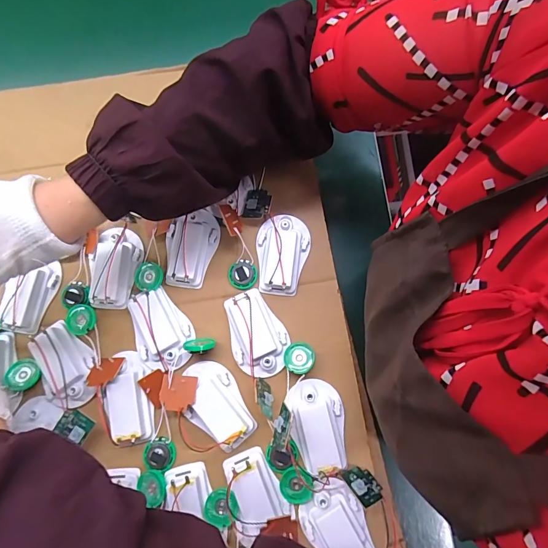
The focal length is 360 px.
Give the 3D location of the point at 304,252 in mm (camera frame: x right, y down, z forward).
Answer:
(30, -22, 356)

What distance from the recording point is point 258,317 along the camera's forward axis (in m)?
0.346

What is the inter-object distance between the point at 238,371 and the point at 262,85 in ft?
0.804

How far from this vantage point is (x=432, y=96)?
8.89 inches

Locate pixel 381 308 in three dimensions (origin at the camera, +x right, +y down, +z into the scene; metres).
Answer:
(0.085, 0.027, 0.284)

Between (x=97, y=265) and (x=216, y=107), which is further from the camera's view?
(x=97, y=265)

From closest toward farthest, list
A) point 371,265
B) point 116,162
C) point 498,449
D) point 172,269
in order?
point 498,449 < point 116,162 < point 371,265 < point 172,269

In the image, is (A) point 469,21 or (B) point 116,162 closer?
(A) point 469,21

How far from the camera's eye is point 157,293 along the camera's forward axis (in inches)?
13.68

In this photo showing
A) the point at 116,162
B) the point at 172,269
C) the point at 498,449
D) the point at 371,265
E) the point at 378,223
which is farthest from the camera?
the point at 378,223

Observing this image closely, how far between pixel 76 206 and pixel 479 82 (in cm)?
27.0

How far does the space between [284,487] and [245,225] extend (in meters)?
0.241

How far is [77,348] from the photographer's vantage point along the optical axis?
346 mm

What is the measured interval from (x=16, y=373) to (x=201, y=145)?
10.70 inches

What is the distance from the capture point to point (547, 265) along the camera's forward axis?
0.577 ft

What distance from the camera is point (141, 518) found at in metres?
0.205

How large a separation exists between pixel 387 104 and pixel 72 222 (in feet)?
0.768

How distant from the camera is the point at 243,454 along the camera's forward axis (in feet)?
1.083

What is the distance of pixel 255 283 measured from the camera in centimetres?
35.4

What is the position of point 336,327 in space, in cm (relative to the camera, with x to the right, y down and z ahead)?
(6.0, 5.1, 34.7)

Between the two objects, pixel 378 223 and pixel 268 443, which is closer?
pixel 268 443

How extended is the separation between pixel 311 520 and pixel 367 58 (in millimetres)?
365

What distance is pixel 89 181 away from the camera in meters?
0.242
